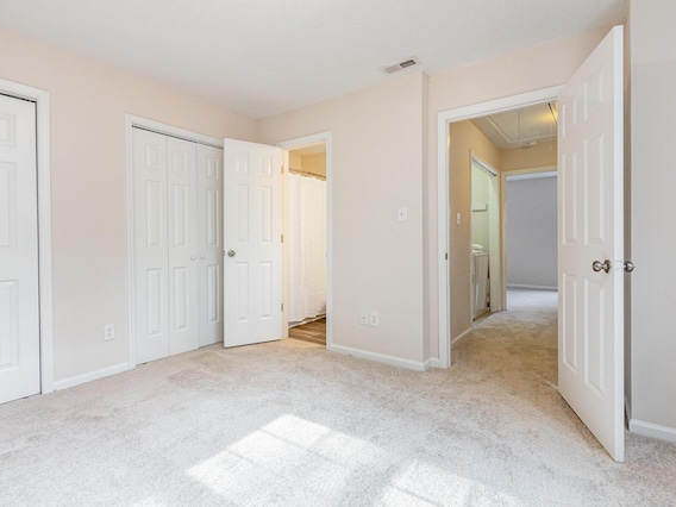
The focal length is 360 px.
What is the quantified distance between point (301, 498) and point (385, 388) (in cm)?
121

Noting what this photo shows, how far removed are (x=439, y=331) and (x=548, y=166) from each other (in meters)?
3.71

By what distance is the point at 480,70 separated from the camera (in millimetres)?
2791

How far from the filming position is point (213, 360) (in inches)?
122

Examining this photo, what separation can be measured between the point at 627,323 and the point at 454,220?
1.87 m

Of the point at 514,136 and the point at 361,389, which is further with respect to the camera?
the point at 514,136

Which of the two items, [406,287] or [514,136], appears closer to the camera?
[406,287]

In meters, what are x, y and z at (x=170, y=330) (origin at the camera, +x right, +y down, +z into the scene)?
(-1.52, 0.70, 3.22)

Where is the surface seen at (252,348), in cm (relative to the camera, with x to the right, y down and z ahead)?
(-83, 92, 347)

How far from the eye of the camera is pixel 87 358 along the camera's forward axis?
8.47ft

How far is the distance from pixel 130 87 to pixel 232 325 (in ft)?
7.33

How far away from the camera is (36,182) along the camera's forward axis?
2.34 metres

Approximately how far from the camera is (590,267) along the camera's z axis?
1912mm

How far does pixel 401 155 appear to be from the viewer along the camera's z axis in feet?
9.79

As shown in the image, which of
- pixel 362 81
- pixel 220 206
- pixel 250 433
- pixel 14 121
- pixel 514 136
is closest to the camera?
pixel 250 433

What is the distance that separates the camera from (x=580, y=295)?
6.73 ft

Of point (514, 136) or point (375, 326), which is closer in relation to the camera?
point (375, 326)

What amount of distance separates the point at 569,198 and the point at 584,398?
3.68 ft

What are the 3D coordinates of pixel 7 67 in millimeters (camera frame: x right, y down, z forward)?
(-2093, -1180, 2197)

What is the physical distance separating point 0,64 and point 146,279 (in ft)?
5.60

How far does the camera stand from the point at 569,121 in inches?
87.4

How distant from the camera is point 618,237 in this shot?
167 centimetres

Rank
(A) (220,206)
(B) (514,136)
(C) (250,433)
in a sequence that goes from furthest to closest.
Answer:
(B) (514,136)
(A) (220,206)
(C) (250,433)
